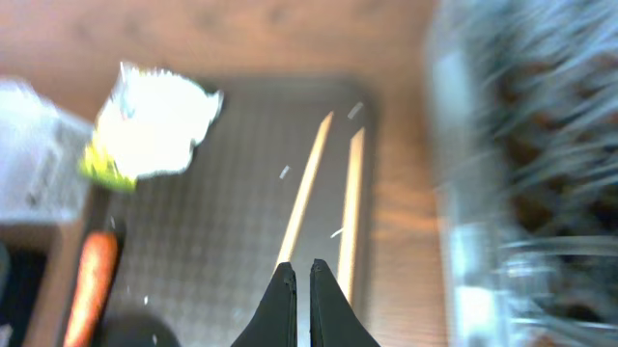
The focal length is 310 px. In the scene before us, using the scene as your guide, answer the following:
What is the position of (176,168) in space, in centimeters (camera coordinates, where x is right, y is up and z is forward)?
(-13.8, 0.4, 33.4)

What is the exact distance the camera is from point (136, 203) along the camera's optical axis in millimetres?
345

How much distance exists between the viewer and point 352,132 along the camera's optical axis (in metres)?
0.31

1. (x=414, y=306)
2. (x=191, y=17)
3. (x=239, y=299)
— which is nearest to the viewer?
(x=414, y=306)

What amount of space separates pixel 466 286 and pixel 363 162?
0.451 feet

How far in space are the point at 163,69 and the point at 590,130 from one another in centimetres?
44.2

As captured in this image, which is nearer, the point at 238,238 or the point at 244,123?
the point at 238,238

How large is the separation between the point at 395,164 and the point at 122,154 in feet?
0.93

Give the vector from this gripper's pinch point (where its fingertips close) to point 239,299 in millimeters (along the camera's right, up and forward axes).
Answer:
(-62, -86, 201)

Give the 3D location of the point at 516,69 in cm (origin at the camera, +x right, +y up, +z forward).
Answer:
(19.1, 9.3, 28.1)

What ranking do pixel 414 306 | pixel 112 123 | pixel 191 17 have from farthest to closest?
pixel 191 17, pixel 112 123, pixel 414 306

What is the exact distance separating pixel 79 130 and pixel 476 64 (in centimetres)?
41.4

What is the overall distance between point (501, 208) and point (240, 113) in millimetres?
266

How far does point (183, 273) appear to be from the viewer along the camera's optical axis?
0.31m

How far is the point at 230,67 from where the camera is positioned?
14.42 inches

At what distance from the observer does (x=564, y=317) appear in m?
0.23

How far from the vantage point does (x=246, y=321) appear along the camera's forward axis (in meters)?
0.29

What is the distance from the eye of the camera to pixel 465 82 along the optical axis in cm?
23.1

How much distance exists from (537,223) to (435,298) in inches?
4.02

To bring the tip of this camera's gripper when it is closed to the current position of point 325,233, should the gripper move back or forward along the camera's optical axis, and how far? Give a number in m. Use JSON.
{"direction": "forward", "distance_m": 0.199}

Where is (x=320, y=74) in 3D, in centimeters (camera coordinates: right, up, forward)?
(1.5, 10.4, 33.4)

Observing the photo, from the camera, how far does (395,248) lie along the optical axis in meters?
0.28

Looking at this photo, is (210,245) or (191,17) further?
(191,17)

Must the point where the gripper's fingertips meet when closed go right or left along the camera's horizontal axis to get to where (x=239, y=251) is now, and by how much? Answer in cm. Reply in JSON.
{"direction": "left", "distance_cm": 6.5}

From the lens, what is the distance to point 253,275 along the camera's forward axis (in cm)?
29.9

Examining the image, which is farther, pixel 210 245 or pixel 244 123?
pixel 244 123

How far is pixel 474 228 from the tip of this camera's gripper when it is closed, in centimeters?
16.4
